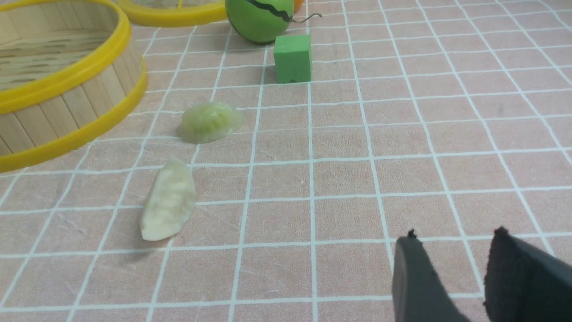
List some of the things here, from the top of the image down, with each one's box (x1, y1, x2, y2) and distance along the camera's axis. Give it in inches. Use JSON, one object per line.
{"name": "yellow wooden round basket", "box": [0, 0, 148, 172], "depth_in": 12.9}
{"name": "green cube", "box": [274, 34, 312, 83], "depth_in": 15.2}
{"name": "pale green lump", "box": [177, 102, 244, 144], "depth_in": 13.5}

